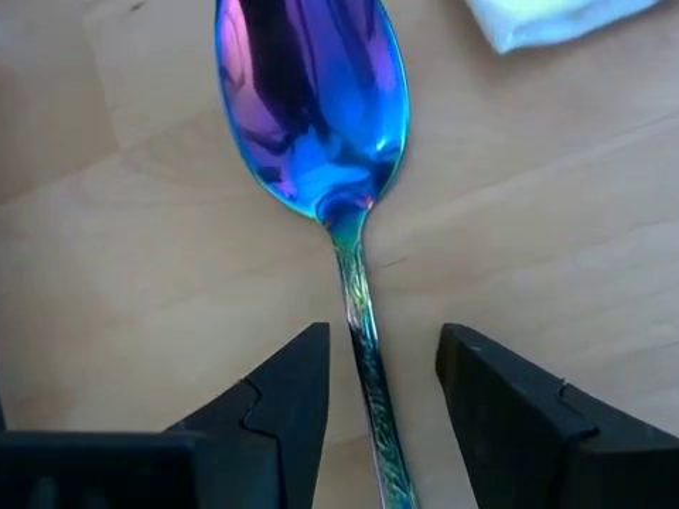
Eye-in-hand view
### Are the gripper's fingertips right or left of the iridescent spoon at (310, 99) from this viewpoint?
right

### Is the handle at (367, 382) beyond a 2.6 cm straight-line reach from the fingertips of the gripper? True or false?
False

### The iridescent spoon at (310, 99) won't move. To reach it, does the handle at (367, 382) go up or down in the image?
up

